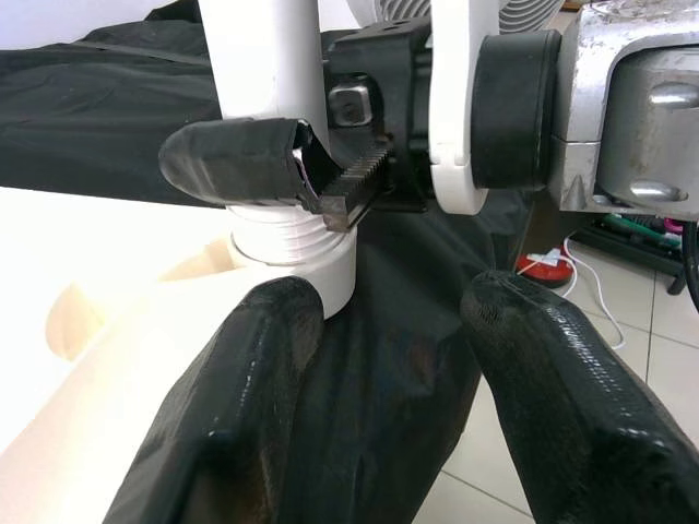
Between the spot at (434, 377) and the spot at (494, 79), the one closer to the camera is the spot at (494, 79).
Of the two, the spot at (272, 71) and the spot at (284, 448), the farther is the spot at (272, 71).
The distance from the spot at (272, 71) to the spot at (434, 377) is 12 cm.
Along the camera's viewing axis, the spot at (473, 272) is 22 cm out.
